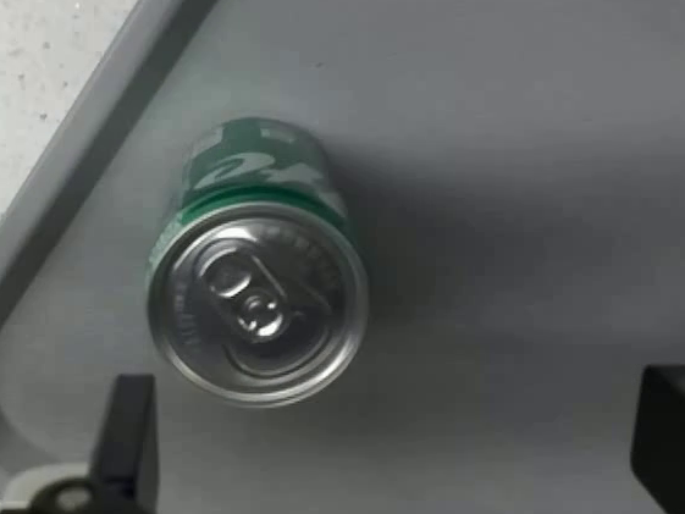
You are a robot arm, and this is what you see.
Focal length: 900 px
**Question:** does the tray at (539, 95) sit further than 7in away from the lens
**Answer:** Yes.

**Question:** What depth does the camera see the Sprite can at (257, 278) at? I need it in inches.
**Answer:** Along the camera's viewing axis, the Sprite can at (257, 278) is 7.9in out.

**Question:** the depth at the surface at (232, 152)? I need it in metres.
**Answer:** The distance between the lens and the surface at (232, 152) is 0.244m.

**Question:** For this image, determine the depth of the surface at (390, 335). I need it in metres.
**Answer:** Relative to the camera, the surface at (390, 335) sits at a depth of 0.325m.

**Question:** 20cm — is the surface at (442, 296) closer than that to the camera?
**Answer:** No.

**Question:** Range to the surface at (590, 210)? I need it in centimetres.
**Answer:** The surface at (590, 210) has a depth from the camera of 32.0cm.

